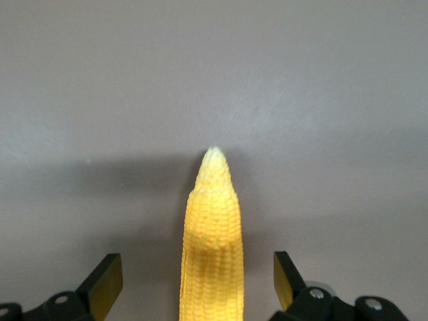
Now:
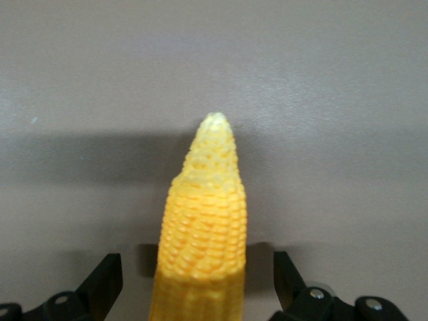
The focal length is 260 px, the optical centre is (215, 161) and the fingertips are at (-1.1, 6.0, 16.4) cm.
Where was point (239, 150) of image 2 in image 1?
[231, 170]
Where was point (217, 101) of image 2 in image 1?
[213, 137]
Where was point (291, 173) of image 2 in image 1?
[270, 181]
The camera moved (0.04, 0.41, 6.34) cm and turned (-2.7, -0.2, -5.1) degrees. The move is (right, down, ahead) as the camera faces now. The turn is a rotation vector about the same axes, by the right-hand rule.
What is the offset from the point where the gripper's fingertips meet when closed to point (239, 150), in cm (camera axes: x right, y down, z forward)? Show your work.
In image 1: (231, 170)
Lens distortion: small
With the camera's turn undone = (231, 170) rotated by (2.7, 0.2, 5.1) degrees = (232, 159)
Parallax in y = 159 - 150 = 9 px, too small to triangulate
Depth by eye ≈ 14.7 cm
Right of the camera = (x - centre x) * depth / focal length = (239 - 215) * 14.7 / 260 = 1.4 cm
Down from the camera = (y - centre y) * depth / focal length = (150 - 161) * 14.7 / 260 = -0.6 cm
Offset = (right, down, depth) - fingertips = (1.4, -0.6, 14.7) - (-1.1, 6.0, 16.4) = (2.5, -6.6, -1.7) cm
Between the fingers? no
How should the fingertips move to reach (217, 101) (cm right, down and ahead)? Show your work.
In image 1: (213, 137)
Lens distortion: small
With the camera's turn undone = (213, 137) rotated by (2.7, 0.2, 5.1) degrees = (217, 125)
Parallax in y = 125 - 101 = 24 px
Pixels from centre = 125 - 161 = -36 px
Depth = (focal length * move down - pixels from centre * move ahead) / parallax = (260 * 0.41 - (-36) * 6.34) / 24 = (106.6 - (-228.24)) / 24 = 334.84 / 24 = 14.0 cm
Right of the camera = (x - centre x) * depth / focal length = (217 - 215) * 14.0 / 260 = 0.1 cm
Down from the camera = (y - centre y) * depth / focal length = (101 - 161) * 14.0 / 260 = -3.2 cm
Offset = (right, down, depth) - fingertips = (0.1, -3.2, 14.0) - (-1.1, 6.0, 16.4) = (1.2, -9.2, -2.4) cm
Between the fingers? no
